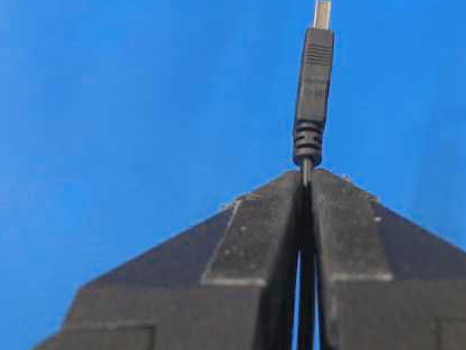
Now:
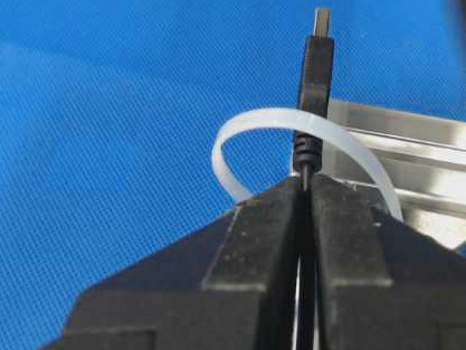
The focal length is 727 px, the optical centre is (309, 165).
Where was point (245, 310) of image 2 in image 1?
on the gripper
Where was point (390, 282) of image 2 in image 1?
on the gripper
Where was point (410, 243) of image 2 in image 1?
on the gripper
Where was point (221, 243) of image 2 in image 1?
on the gripper
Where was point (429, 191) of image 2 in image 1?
out of view
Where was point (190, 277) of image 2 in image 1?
on the gripper
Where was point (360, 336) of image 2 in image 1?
on the gripper
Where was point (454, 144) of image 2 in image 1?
out of view
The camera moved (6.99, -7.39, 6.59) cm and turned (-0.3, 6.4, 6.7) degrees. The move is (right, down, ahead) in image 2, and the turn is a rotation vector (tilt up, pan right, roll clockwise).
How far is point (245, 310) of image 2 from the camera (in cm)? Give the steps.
Match in image 1: it moves with the camera, so can't triangulate
Depth by eye ≈ 7.7 cm
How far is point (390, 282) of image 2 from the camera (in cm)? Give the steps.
Match in image 1: it moves with the camera, so can't triangulate
Depth by eye ≈ 8.6 cm
